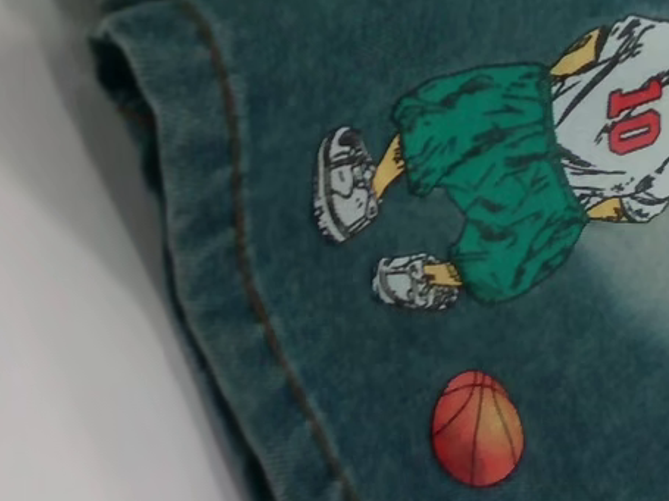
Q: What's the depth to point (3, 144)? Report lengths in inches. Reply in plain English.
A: I'd estimate 7 inches.
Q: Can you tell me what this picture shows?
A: It shows a close-up of blue denim-like fabric with a stitched edge, printed with a sports player in green shorts and a white number 10 shirt, plus an orange-red basketball.
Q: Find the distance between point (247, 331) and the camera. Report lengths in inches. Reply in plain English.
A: Roughly 7 inches from the viewpoint.
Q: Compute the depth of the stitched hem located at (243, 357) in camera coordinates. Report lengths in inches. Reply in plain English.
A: Looks like 7 inches.
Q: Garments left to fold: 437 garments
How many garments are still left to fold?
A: 437 garments
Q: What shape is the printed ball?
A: It is round, looking slightly oval here.
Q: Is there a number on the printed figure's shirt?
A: Yes, there is a number printed on the shirt.
